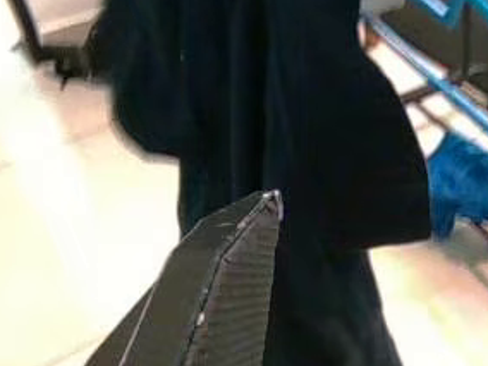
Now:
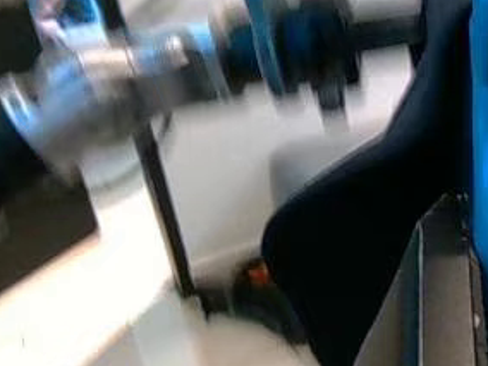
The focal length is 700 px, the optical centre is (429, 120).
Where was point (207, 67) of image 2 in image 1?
moved
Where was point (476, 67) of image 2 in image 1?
moved
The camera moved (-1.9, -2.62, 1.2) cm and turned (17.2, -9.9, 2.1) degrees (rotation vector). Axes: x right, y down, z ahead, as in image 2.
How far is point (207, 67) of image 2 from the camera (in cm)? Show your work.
In image 1: it moved, so can't triangulate
Depth ~ 43.2 cm
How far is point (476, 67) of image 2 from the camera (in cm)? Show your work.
In image 1: it moved, so can't triangulate
Depth ~ 9.5 cm
